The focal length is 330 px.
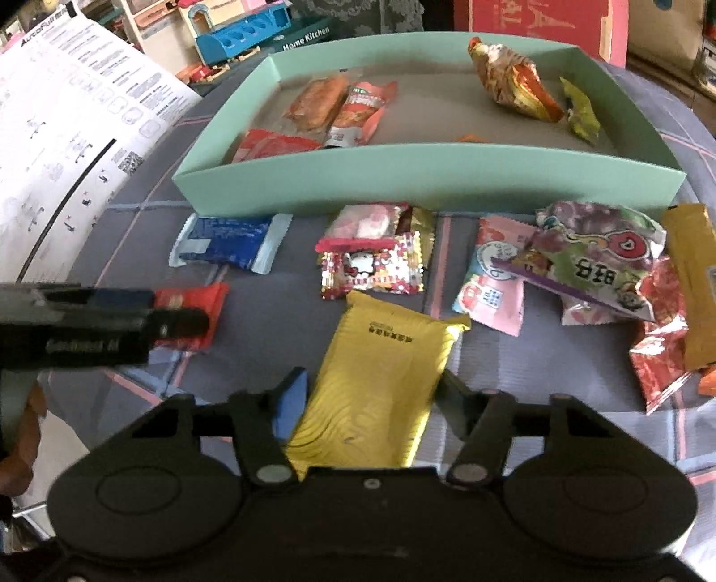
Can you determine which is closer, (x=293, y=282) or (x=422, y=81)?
(x=293, y=282)

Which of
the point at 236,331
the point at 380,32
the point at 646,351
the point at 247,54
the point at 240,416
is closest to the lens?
the point at 240,416

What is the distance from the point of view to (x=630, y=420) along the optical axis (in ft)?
0.431

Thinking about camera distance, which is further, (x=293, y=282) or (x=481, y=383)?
(x=293, y=282)

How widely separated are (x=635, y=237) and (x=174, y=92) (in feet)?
2.416

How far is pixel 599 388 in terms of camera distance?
145mm

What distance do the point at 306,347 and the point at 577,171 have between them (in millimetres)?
198

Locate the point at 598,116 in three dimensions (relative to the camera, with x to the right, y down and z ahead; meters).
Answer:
(0.239, -0.187, 0.251)

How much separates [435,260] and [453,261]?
11mm

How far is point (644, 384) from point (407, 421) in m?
0.138

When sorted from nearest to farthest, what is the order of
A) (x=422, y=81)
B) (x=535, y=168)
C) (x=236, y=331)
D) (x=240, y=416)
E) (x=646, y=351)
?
(x=240, y=416), (x=646, y=351), (x=535, y=168), (x=236, y=331), (x=422, y=81)

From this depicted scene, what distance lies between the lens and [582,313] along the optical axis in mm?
165

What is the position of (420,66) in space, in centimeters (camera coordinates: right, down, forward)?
(5.8, -26.8, 32.2)

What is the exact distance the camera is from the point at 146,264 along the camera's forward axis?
0.814 ft

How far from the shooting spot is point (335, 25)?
0.778 m

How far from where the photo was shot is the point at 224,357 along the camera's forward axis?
0.628 ft

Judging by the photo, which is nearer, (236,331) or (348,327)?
(348,327)

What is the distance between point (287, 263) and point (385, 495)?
0.188 m

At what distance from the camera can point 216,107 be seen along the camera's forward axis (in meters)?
0.394

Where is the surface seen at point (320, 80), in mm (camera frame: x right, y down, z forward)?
(-52, -220, 289)

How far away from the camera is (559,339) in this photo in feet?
0.539

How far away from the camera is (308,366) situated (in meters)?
0.181

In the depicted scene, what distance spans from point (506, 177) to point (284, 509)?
202mm
